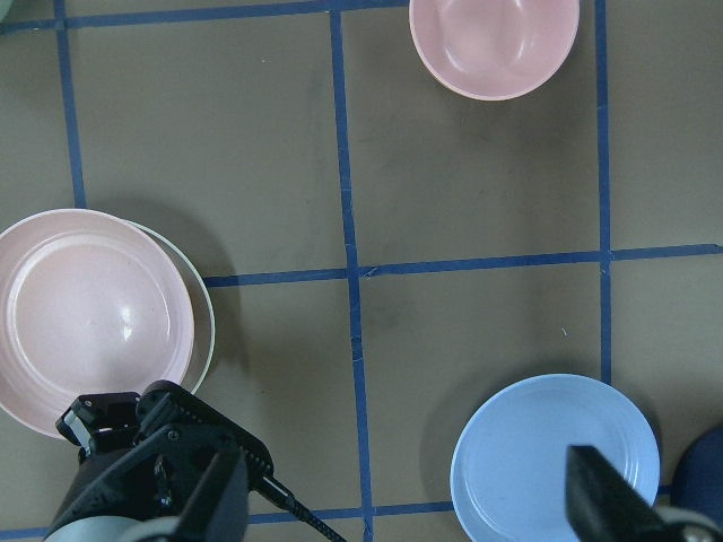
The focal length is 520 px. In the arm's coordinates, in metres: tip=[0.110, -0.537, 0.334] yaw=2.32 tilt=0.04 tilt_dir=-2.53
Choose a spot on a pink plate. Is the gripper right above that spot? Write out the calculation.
Pink plate: pixel (490, 50)
Where the gripper would land: (376, 312)
Error right in the image ~ 0.105 m
Error up in the image ~ 0.238 m
Image right, in the arm's axes = (cos(yaw), sin(yaw)) = (cos(2.32), sin(2.32)) = (-0.681, 0.732)
Image up, in the arm's axes = (-sin(yaw), cos(yaw)) = (-0.732, -0.681)
Move = error right * image right + error up * image up = 0.105 * (-0.681, 0.732) + 0.238 * (-0.732, -0.681) = (-0.246, -0.085) m
New position = tip + move = (0.110, -0.537) + (-0.246, -0.085) = (-0.136, -0.622) m
Length of the move = sqrt((-0.246)**2 + (-0.085)**2) = 0.260 m
Lined up (within 0.02 m)? 0.260 >= 0.02, so no
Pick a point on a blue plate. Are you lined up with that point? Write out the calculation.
Blue plate: pixel (508, 462)
Where the gripper would land: (376, 312)
Error right in the image ~ 0.129 m
Error up in the image ~ -0.150 m
Image right, in the arm's axes = (cos(yaw), sin(yaw)) = (cos(2.32), sin(2.32)) = (-0.681, 0.732)
Image up, in the arm's axes = (-sin(yaw), cos(yaw)) = (-0.732, -0.681)
Move = error right * image right + error up * image up = 0.129 * (-0.681, 0.732) + (-0.150) * (-0.732, -0.681) = (0.022, 0.197) m
New position = tip + move = (0.110, -0.537) + (0.022, 0.197) = (0.132, -0.340) m
Length of the move = sqrt(0.022**2 + 0.197**2) = 0.198 m
Lined up (within 0.02 m)? 0.198 >= 0.02, so no
